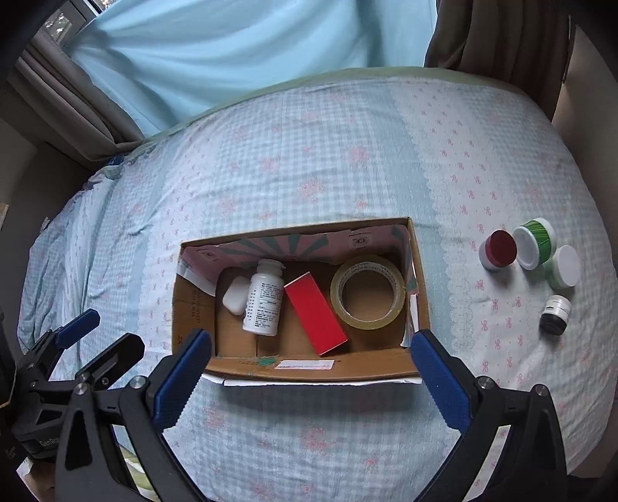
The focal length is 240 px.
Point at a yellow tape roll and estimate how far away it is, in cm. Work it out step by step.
Position in the image: (367, 262)
Edge pixels: (357, 257), (378, 327)
Size in the image = sqrt((378 - 357)^2 + (327 - 257)^2) = 73 px
True size ≈ 9.0 cm
Depth = focal length * true size / size in the image = 240 * 9.0 / 73 = 29.6 cm
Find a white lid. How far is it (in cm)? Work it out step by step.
Position in the image: (267, 265)
Edge pixels: (257, 264), (282, 269)
Size in the image = sqrt((282 - 257)^2 + (269 - 264)^2) = 25 px
True size ≈ 3.5 cm
Depth = focal length * true size / size in the image = 240 * 3.5 / 25 = 33.6 cm
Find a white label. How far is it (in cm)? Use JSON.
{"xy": [323, 363], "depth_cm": 25.1}
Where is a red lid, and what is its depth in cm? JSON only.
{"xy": [501, 248], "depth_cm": 24.3}
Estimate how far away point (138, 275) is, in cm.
44.4
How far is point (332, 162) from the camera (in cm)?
38.6
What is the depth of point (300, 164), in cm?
40.3
